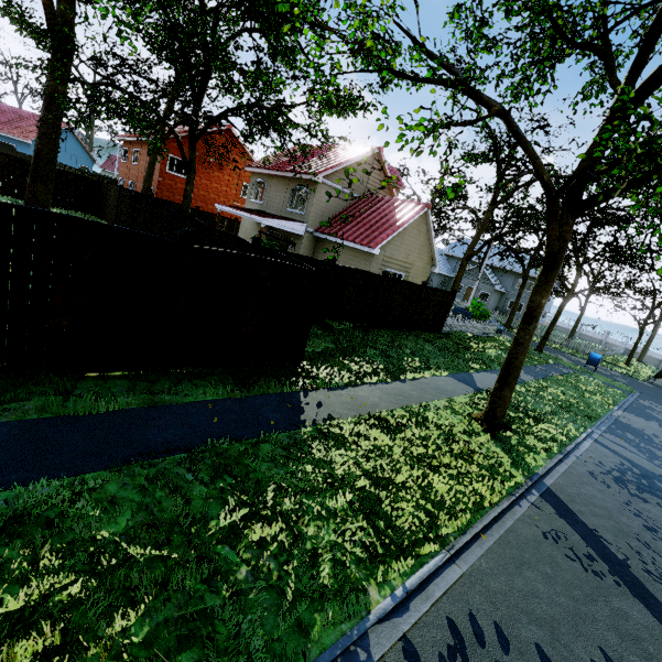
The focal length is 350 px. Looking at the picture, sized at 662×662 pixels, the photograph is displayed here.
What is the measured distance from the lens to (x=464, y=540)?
4775 millimetres

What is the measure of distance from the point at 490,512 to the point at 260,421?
4.00 metres

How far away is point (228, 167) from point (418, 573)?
1416 inches

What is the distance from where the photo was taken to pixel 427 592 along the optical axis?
3.90 meters

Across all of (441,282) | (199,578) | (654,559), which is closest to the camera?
(199,578)

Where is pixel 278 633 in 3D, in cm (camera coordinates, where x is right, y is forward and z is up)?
(-46, 306, -265)

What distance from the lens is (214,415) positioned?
575 centimetres

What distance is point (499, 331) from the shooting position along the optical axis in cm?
2783

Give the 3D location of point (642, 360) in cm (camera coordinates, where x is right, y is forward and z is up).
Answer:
(4178, 4664, -397)

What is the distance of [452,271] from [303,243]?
3782 centimetres

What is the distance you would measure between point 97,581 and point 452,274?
172ft

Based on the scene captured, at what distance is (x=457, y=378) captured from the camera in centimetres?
1218

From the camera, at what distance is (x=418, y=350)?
14.0 metres

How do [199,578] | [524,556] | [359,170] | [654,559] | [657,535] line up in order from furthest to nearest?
[359,170], [657,535], [654,559], [524,556], [199,578]

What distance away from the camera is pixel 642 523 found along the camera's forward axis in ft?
21.7

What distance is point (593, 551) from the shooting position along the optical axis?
5.39 meters

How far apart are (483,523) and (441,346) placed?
11.1 metres

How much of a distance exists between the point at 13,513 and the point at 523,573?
5808mm

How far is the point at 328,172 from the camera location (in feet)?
69.3

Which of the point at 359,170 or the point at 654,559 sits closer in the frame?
the point at 654,559

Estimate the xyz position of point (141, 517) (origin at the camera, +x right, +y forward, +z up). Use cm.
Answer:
(-197, 367, -194)

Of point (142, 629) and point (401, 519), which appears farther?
point (401, 519)

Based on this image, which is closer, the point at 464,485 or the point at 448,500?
the point at 448,500
